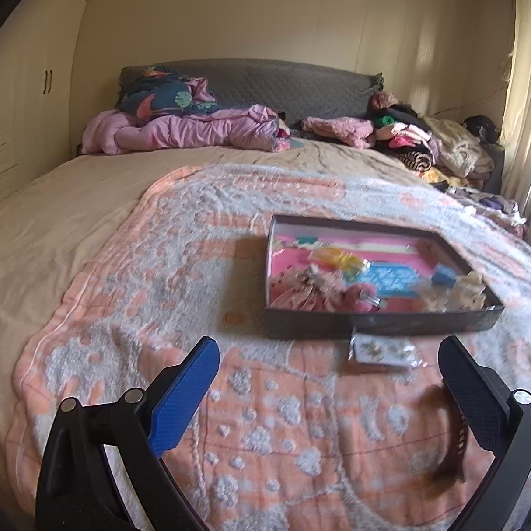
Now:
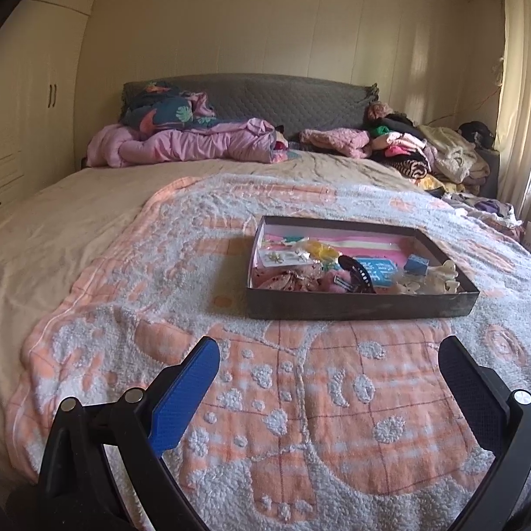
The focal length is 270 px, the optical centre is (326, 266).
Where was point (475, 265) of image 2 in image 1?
[492, 272]
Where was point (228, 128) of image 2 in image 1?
[230, 114]
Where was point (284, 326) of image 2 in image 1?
[308, 348]
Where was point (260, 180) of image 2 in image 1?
[264, 171]
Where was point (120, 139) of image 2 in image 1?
[116, 125]
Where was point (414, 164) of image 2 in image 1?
[419, 156]
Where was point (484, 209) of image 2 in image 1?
[488, 205]
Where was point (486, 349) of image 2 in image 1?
[509, 366]
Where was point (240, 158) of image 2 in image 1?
[241, 145]
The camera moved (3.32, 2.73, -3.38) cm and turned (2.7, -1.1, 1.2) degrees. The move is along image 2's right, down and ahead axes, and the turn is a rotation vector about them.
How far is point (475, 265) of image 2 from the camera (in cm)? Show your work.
Same point in image 1: (492, 272)
Lens distortion: too large to triangulate
Depth by eye ≈ 48.7 cm
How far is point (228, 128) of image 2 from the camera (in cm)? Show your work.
Same point in image 1: (230, 114)
Lens distortion: too large to triangulate
Depth by eye ≈ 118.3 cm
